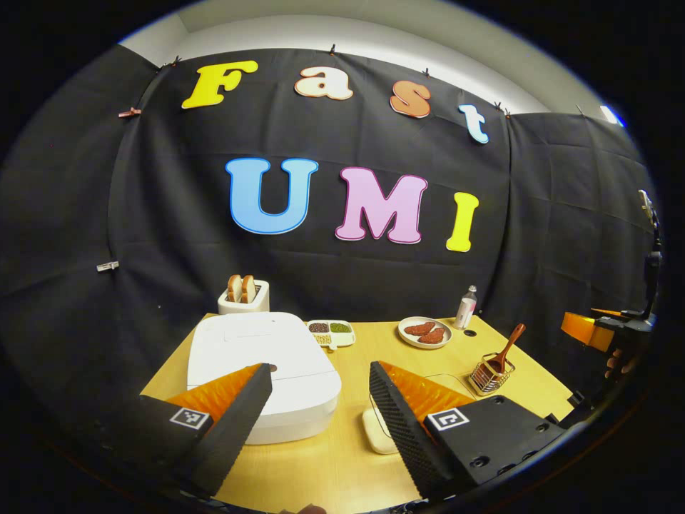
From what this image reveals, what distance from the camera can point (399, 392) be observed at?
0.092 m

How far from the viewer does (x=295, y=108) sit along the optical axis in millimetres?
687

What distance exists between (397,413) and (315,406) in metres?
0.226

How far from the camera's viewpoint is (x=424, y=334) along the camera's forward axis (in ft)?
2.362

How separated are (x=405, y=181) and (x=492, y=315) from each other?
0.755m

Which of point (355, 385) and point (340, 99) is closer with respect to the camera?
point (355, 385)

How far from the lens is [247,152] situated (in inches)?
27.29

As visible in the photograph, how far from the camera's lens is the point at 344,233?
2.728 ft

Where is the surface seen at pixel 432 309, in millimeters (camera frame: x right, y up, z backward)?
(413, -263, -951)

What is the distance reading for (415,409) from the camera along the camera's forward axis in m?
0.075

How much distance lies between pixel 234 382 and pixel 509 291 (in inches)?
42.28

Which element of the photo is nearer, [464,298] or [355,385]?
[355,385]

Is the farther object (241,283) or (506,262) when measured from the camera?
(506,262)

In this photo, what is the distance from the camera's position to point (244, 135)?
0.671 meters

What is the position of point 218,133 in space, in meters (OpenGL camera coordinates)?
(-0.444, 0.535, -0.641)

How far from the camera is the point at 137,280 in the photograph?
0.624m

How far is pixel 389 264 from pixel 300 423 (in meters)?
0.725
